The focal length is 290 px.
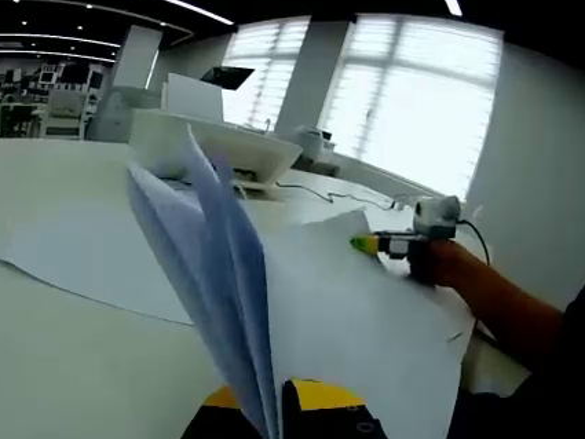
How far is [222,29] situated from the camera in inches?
169.54

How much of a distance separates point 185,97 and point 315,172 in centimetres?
199.4

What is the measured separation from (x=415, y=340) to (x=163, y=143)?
561 mm

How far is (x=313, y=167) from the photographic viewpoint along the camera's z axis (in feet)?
8.731

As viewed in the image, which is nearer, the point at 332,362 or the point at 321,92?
the point at 332,362

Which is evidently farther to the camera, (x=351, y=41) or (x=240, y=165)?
(x=351, y=41)

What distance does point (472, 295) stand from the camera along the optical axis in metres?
0.389

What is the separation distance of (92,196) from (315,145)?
7.769 feet

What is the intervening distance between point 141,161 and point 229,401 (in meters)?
0.645

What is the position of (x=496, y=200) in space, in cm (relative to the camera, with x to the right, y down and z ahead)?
(170.1, -19.7, 198.1)

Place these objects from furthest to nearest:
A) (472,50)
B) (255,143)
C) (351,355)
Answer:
(472,50), (255,143), (351,355)

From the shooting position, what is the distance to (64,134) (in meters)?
2.073

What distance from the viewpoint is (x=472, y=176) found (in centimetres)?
211.5

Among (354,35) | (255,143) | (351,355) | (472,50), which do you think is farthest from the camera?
(354,35)

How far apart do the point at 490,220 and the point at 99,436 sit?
8.541 ft

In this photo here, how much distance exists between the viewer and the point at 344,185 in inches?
68.12

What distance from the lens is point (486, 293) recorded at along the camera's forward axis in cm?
37.1

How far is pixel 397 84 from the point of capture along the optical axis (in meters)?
2.547

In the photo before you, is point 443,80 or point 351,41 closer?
point 443,80

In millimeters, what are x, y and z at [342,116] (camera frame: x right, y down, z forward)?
(540, -1118, 2968)

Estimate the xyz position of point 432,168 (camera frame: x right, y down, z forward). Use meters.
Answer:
(1.257, -0.473, 2.359)

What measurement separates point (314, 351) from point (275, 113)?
366.0 centimetres

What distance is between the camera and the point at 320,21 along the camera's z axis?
3.061 metres
